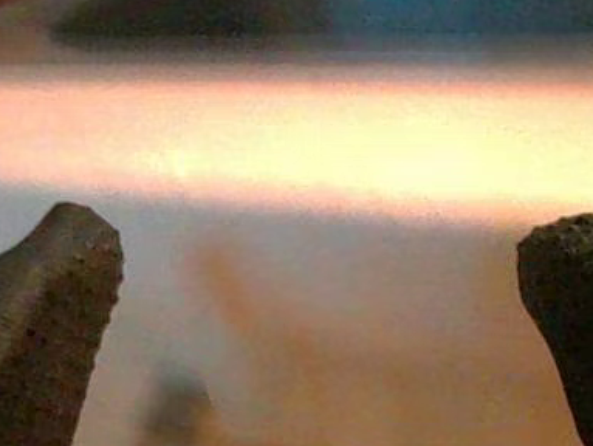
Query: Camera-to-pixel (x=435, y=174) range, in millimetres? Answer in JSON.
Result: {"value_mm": 118}
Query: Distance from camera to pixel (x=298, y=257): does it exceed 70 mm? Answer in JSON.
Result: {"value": true}
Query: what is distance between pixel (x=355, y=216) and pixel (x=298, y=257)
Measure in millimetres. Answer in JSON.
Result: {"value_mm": 17}
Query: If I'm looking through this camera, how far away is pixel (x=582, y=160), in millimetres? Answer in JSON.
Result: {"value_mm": 120}
